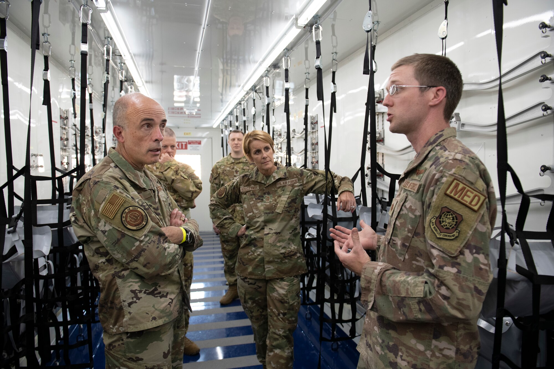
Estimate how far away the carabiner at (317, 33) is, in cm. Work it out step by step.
Edge pixels: (317, 23), (317, 41)
Physical size ≈ 13.1 cm
Apparent size = 41 - 23 = 18 px
Focal length ≈ 320 px
Distance from the camera = focal length × physical size / apparent size = 320 × 13.1 / 18 = 232.9 cm
